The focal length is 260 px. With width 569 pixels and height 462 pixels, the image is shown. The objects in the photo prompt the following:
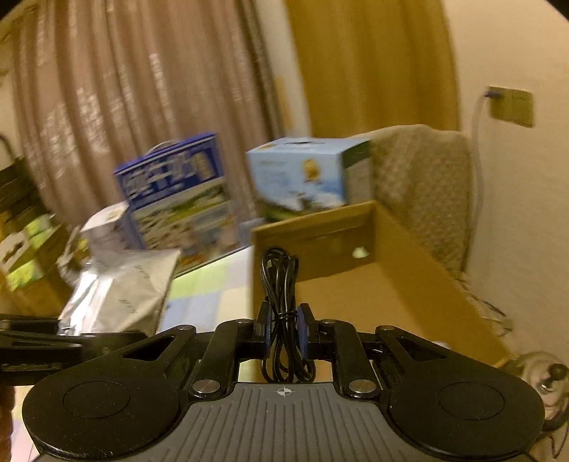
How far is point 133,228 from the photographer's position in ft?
1.788

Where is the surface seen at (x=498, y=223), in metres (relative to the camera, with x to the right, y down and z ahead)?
(0.652, -0.070, 0.617)

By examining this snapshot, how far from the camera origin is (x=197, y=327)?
45.0 centimetres

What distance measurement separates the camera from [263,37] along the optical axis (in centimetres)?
109.5

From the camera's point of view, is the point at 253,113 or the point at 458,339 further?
the point at 253,113

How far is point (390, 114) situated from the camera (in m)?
0.642

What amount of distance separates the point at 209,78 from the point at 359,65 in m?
1.003

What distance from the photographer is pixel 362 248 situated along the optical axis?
0.474 metres

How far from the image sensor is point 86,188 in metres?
1.404

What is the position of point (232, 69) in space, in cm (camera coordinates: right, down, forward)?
(-28.2, -96.2, 120.1)

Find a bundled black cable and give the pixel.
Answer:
[281,284]

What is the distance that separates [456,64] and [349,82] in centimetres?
39.1

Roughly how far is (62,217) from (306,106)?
1919mm

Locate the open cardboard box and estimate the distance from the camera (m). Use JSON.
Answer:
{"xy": [384, 284], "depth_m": 0.442}

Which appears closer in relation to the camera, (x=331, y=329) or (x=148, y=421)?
(x=148, y=421)

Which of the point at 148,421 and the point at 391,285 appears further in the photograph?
the point at 391,285

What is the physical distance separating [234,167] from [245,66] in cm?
58.7

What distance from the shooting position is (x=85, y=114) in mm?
1170

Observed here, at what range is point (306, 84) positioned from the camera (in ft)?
1.935
